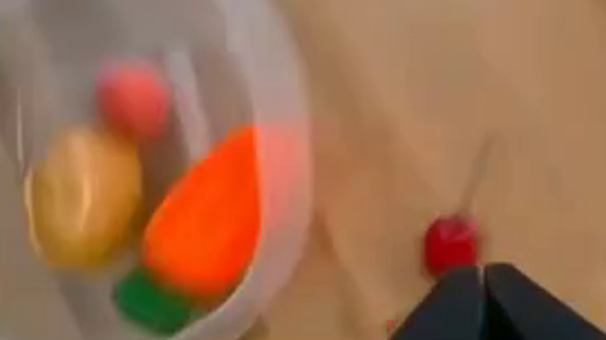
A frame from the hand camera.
The longest measurement of the orange toy carrot is around 5.6 centimetres.
The depth of the red cherry seen at column 452, row 235 is 26.1 centimetres.
The real-world width of the orange toy carrot is close to 3.6 centimetres.
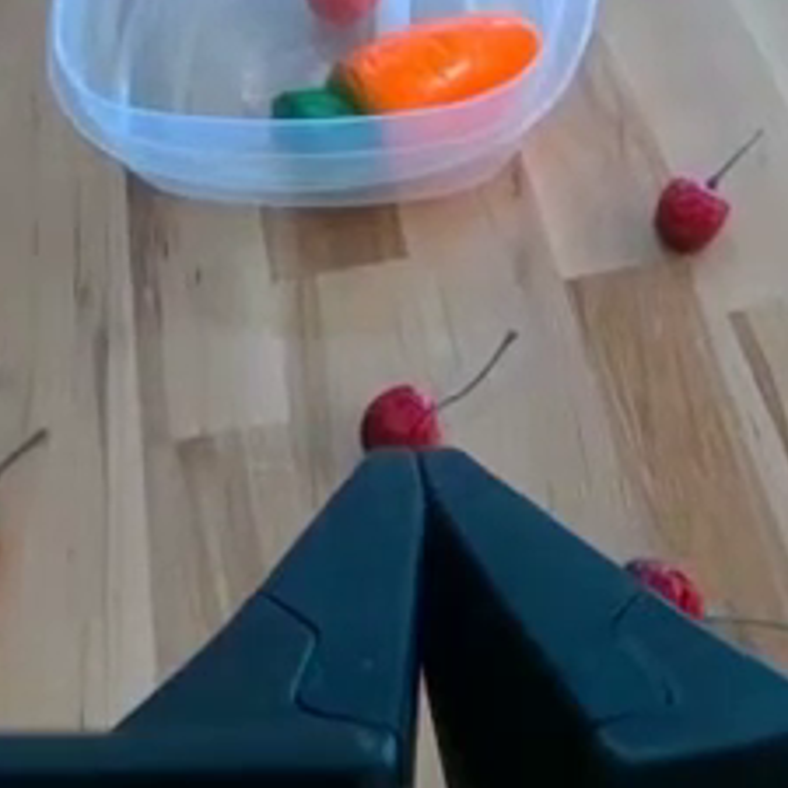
The depth of the orange toy carrot is 36.0 centimetres.
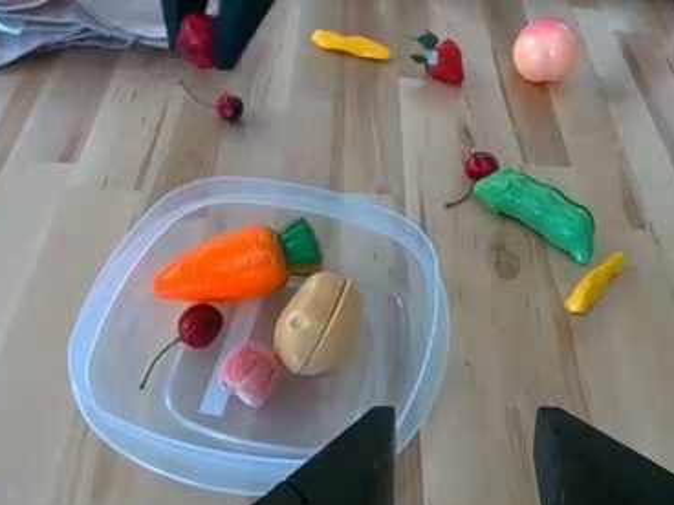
The depth of the tupperware is 28.3 centimetres.
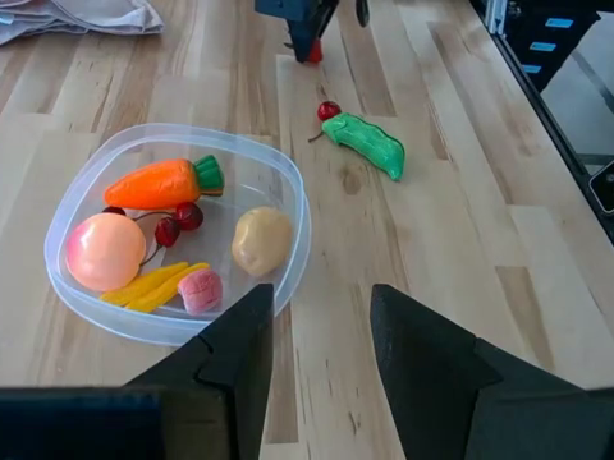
The depth of the green pepper is 41.4 centimetres.
